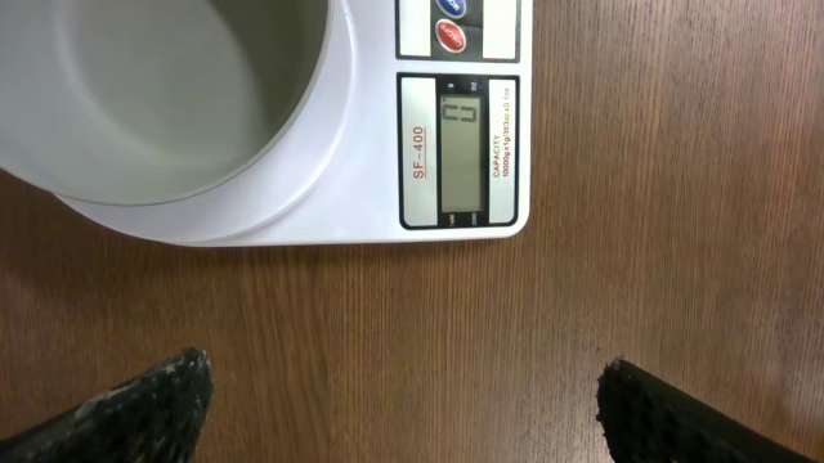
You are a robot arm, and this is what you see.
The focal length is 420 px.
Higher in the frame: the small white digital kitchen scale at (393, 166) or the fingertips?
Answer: the small white digital kitchen scale at (393, 166)
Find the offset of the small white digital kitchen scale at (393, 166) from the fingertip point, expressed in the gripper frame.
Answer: 0.8 centimeters to the left; 1.7 centimeters up; 10.8 centimeters forward
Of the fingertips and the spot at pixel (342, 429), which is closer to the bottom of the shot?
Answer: the spot at pixel (342, 429)
